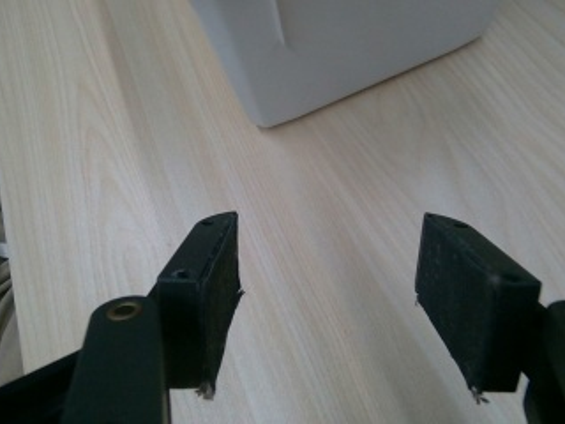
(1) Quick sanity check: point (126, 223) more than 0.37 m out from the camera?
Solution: no
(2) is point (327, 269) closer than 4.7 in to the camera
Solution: no
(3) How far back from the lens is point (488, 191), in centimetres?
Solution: Maybe 20.0 cm.
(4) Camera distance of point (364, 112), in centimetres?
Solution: 22.8 cm or so.
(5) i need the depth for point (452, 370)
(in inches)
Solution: About 6.8 in from the camera.
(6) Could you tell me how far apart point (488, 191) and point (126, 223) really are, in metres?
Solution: It's about 0.203 m.
